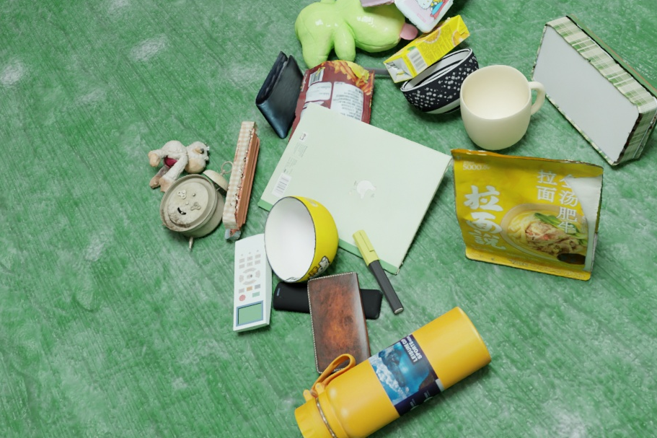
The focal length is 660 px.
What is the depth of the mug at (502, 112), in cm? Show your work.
Edge pixels: (459, 97), (545, 97)
True span across the view ≈ 12.1 cm
Span in pixels = 545 - 459 = 86 px
Depth = focal length * true span / span in pixels = 660 * 12.1 / 86 = 92.9 cm
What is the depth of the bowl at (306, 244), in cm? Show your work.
Edge pixels: (301, 196), (301, 282)
True span across the view ≈ 11.8 cm
Span in pixels = 282 - 196 = 86 px
Depth = focal length * true span / span in pixels = 660 * 11.8 / 86 = 90.6 cm
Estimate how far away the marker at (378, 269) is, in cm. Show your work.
Edge pixels: (357, 231), (399, 314)
True span across the view ≈ 12.5 cm
Span in pixels = sqrt((399 - 357)^2 + (314 - 231)^2) = 93 px
Depth = focal length * true span / span in pixels = 660 * 12.5 / 93 = 88.7 cm
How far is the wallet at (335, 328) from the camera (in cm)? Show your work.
Edge pixels: (341, 273), (355, 363)
True span across the view ≈ 11.7 cm
Span in pixels = sqrt((355 - 341)^2 + (363 - 273)^2) = 91 px
Depth = focal length * true span / span in pixels = 660 * 11.7 / 91 = 84.9 cm
